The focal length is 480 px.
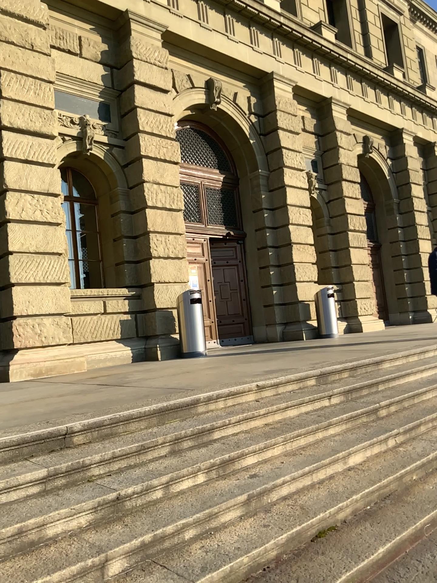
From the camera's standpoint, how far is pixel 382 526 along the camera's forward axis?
2.76 m

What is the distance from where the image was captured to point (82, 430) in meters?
3.17

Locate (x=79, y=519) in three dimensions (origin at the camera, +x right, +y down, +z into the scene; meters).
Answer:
(-0.70, 1.18, 2.43)

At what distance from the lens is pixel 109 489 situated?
2664 mm

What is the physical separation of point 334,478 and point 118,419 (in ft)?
5.06

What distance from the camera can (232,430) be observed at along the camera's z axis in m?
3.59

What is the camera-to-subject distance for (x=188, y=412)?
12.3ft

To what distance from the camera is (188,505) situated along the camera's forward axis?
8.79ft

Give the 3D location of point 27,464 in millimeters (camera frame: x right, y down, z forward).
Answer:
(-1080, 1018, 2736)

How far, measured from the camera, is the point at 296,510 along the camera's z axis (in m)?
2.83

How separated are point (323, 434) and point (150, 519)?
5.67 ft

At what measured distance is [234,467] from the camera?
3119 mm

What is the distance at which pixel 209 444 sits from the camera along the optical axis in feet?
11.0

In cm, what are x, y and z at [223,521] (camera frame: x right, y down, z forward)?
(3, 128, 262)
